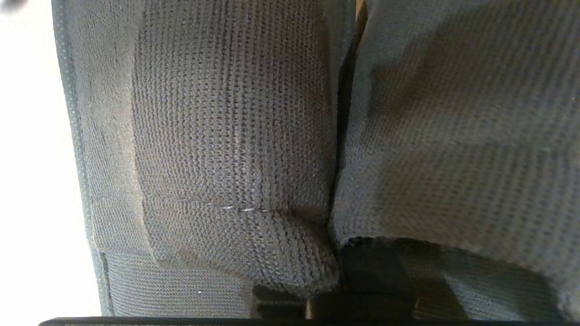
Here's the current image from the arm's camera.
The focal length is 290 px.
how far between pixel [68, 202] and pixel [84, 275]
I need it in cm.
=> 9.6 cm
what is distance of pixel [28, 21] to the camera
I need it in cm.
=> 27.7 cm
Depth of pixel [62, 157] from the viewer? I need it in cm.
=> 36.2 cm
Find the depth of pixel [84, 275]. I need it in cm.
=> 37.1 cm
